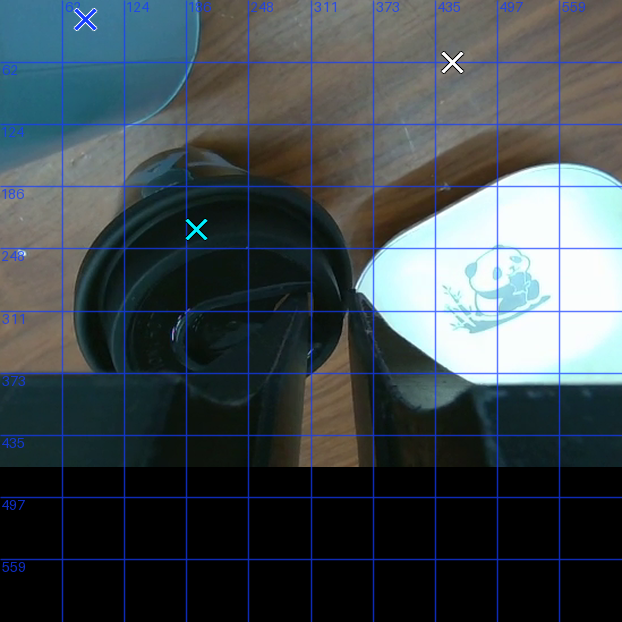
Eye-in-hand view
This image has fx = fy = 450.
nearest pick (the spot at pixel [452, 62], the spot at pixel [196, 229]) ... the spot at pixel [196, 229]
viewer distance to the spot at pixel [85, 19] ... 11.1 centimetres
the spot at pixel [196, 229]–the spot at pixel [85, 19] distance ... 5.7 centimetres
